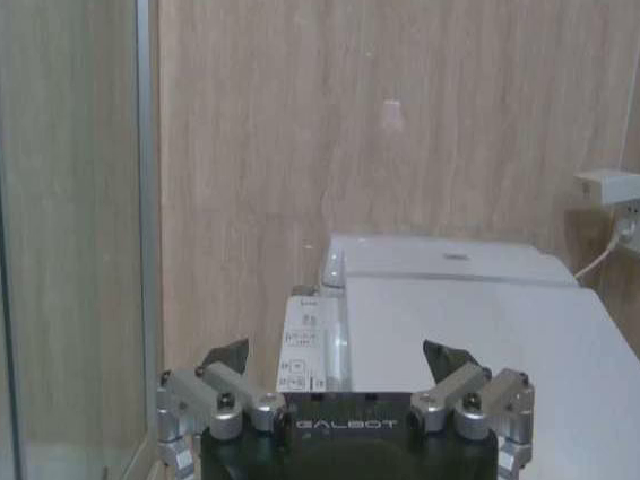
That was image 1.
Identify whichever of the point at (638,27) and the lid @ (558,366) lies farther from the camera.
point at (638,27)
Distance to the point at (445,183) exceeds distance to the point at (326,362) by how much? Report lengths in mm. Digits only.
345
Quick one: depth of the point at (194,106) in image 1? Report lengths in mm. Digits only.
821
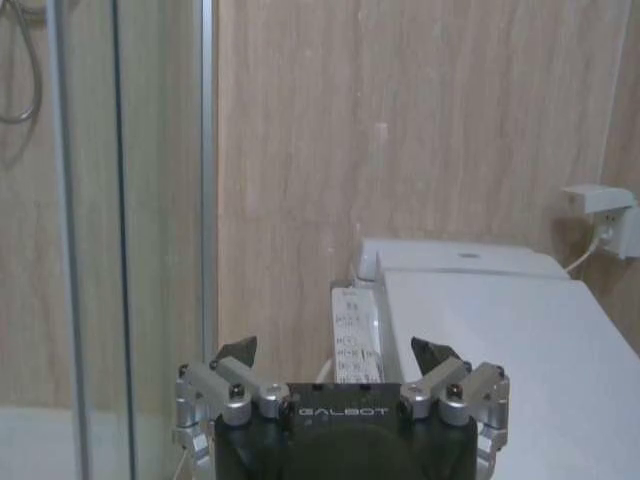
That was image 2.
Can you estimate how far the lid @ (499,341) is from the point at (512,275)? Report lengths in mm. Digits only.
176
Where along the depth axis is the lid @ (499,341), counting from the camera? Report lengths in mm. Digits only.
500
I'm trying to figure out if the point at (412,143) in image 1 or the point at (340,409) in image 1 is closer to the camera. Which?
point at (340,409) in image 1
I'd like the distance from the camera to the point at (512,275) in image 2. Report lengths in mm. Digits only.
632
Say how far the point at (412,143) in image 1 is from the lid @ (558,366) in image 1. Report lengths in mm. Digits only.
496
